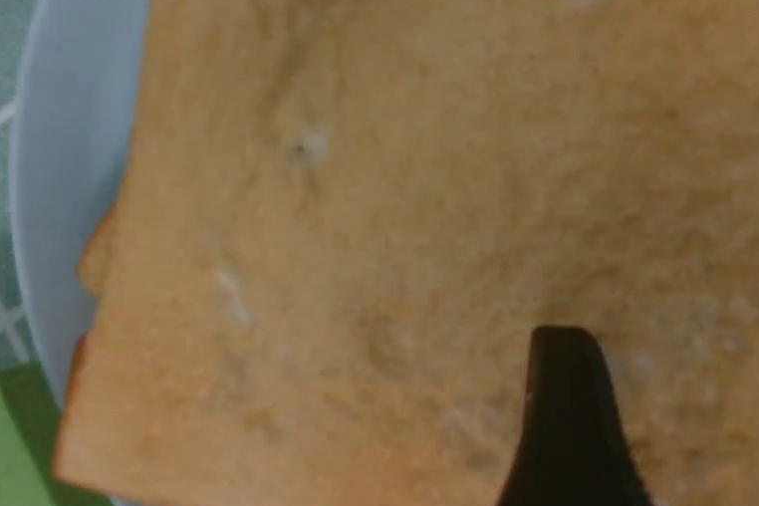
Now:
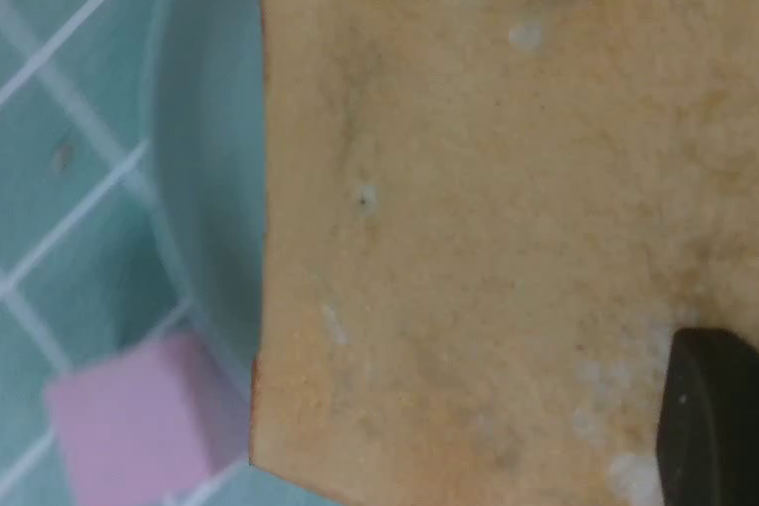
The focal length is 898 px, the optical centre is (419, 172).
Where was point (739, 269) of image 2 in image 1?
moved
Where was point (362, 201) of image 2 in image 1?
moved
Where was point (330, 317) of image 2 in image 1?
moved
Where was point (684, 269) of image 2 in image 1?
moved
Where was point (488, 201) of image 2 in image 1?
moved
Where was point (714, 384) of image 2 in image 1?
on the gripper
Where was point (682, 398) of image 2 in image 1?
on the gripper
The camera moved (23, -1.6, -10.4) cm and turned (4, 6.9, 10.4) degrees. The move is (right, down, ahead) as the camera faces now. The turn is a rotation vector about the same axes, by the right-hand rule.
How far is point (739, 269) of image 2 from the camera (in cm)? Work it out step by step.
In image 1: it moved, so can't triangulate
Depth ≈ 10.8 cm
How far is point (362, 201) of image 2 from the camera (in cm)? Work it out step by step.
In image 1: it moved, so can't triangulate
Depth ≈ 15.6 cm
